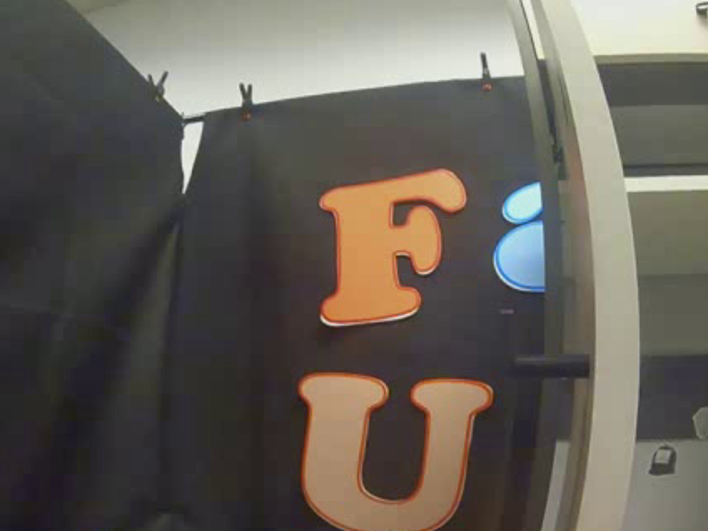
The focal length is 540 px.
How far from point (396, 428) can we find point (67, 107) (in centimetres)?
77.2

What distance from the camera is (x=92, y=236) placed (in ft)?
2.348

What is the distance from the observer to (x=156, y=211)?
92.4cm

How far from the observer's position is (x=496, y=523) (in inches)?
29.29

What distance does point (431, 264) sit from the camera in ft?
2.992

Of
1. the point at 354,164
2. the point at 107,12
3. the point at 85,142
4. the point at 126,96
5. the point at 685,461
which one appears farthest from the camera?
the point at 107,12

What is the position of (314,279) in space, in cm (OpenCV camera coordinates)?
(-7.0, 2.9, 96.0)

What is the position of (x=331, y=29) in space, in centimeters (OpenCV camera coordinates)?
(-6.4, -126.4, 230.0)

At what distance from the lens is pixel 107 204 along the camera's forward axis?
0.766m

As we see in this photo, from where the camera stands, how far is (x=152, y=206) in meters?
0.919

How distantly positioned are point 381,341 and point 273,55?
1.969m

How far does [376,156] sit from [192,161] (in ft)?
1.305

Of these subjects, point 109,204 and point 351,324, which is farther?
point 351,324

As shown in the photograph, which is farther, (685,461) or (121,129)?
(121,129)

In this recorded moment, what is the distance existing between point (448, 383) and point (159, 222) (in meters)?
0.604

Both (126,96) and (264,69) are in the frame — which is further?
(264,69)

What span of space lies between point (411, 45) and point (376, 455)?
1.965 meters

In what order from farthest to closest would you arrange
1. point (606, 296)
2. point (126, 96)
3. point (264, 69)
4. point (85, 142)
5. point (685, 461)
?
point (264, 69), point (126, 96), point (85, 142), point (685, 461), point (606, 296)

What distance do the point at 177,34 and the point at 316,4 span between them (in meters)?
0.803

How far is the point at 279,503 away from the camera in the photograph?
84.0cm

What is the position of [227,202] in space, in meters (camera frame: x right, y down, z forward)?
(-0.252, -0.145, 1.049)

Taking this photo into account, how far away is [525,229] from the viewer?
2.915 ft

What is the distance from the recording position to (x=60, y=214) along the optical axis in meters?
0.647
